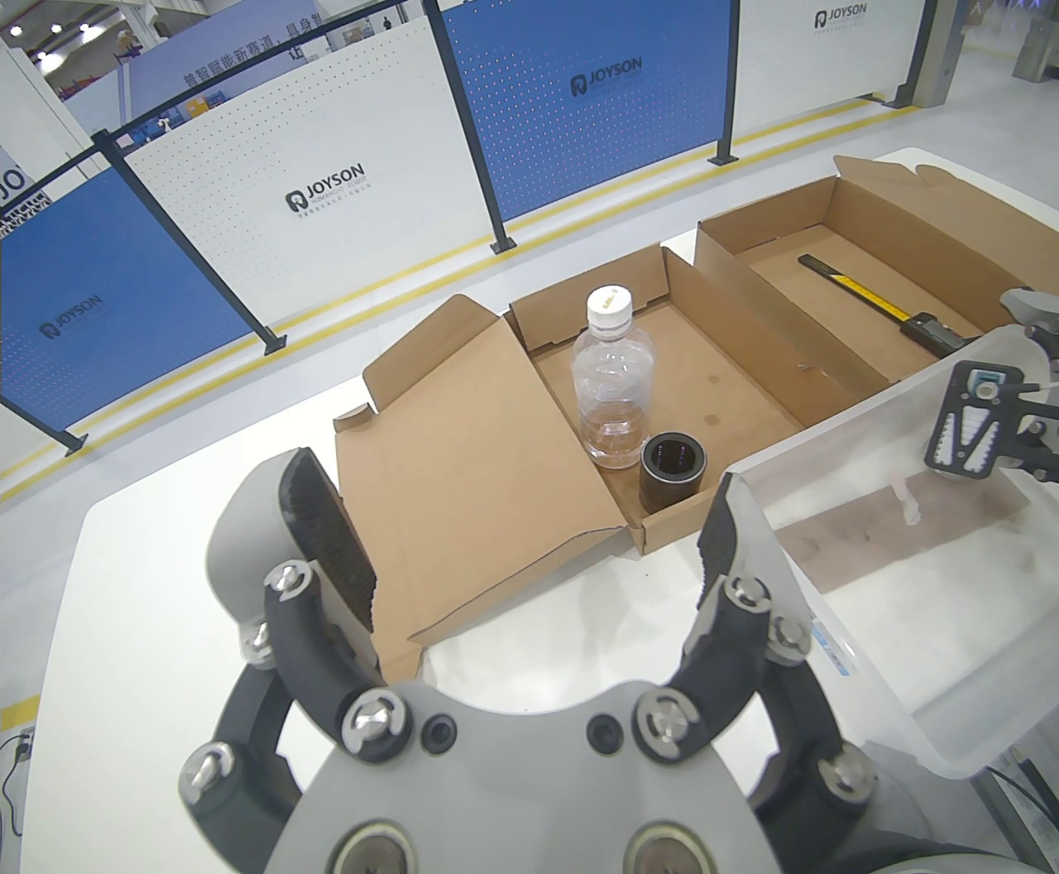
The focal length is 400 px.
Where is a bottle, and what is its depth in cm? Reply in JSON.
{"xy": [612, 390], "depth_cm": 30.7}
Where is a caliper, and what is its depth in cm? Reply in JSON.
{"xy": [878, 304], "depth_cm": 43.0}
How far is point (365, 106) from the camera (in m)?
1.680
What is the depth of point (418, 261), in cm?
227.2
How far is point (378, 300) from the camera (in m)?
2.238
